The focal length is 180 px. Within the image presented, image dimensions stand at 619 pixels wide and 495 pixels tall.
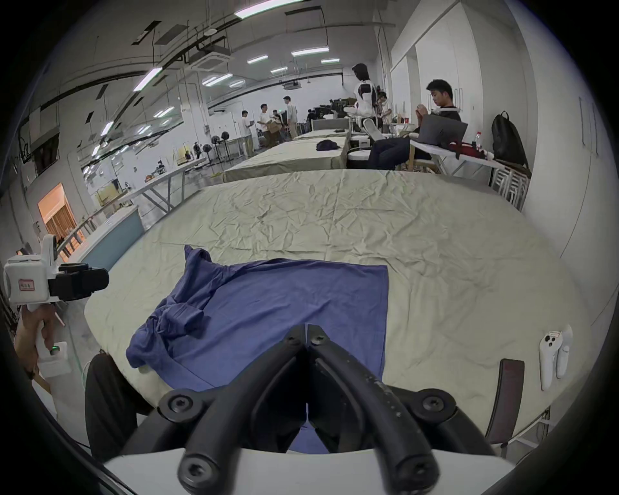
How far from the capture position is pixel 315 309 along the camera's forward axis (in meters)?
0.33

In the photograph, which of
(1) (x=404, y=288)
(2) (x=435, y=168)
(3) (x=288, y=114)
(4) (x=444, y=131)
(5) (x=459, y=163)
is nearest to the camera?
(1) (x=404, y=288)

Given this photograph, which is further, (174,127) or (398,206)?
(174,127)

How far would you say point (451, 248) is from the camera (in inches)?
15.54

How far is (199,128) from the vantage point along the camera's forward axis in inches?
219.94

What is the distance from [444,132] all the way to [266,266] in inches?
48.63

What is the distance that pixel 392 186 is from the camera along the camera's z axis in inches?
29.04

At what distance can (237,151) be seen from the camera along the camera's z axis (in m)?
5.89

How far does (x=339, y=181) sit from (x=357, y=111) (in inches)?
63.01

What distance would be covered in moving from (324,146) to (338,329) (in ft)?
5.89

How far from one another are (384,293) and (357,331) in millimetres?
99

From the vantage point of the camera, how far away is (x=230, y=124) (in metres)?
5.50

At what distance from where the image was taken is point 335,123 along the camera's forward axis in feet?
14.90

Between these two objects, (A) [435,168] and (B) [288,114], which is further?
(B) [288,114]

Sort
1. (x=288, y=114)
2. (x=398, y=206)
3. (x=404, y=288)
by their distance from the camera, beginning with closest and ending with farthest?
(x=404, y=288) → (x=398, y=206) → (x=288, y=114)

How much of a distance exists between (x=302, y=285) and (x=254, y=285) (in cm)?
11.2

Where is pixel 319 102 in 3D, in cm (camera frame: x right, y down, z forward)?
(38.6, -567.3, 569.4)

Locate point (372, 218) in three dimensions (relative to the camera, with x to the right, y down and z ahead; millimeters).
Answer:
(196, -94, 549)

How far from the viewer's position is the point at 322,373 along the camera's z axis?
6.9 cm

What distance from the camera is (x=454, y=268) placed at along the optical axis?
0.35 metres

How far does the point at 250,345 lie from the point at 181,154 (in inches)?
351.20

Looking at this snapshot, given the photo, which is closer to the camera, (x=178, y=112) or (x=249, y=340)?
(x=249, y=340)

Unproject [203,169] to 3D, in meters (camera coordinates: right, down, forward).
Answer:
(-4.097, -3.025, 5.857)
